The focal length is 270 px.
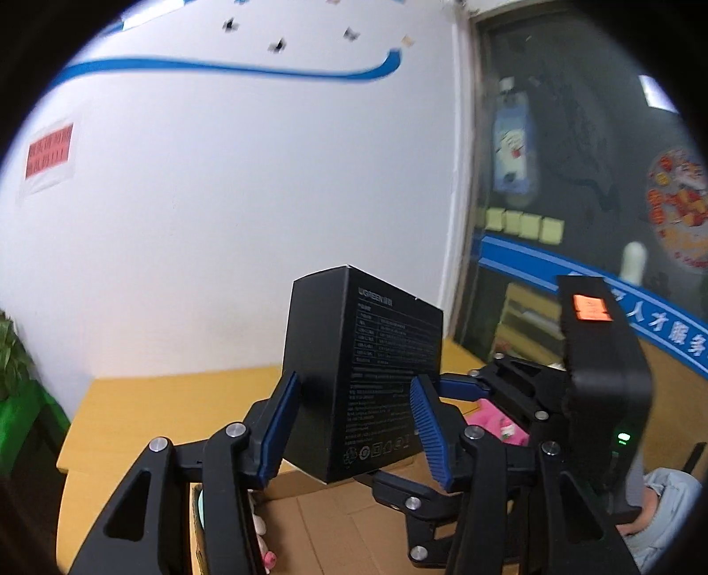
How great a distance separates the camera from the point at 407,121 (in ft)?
2.37

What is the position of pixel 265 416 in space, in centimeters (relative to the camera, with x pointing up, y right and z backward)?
(-3.9, -3.2, -8.7)

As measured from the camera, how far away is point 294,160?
65.8cm

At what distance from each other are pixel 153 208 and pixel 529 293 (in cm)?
116.2

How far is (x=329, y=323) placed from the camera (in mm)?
115

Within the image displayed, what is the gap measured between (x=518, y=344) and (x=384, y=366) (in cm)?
91.5

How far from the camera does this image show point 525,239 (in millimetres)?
765

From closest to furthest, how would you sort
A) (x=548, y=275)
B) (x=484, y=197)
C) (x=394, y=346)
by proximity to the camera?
(x=394, y=346) < (x=548, y=275) < (x=484, y=197)

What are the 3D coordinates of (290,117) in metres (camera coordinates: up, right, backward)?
(0.507, -0.177, -0.603)

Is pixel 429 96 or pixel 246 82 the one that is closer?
pixel 246 82

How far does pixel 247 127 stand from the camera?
0.57 metres

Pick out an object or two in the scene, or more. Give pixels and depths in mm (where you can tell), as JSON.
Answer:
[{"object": "carton", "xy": [354, 531], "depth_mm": 339}, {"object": "pink plush", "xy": [496, 416]}, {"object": "yellow table", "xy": [155, 398], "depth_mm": 562}, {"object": "flat black UGREEN box", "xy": [363, 376], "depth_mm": 116}]

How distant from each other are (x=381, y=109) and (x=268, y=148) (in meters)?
0.36

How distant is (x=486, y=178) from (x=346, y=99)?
57.4 centimetres

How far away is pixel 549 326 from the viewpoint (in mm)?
713

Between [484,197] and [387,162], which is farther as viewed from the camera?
[484,197]

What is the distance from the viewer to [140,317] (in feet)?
2.07

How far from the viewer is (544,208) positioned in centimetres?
66.8
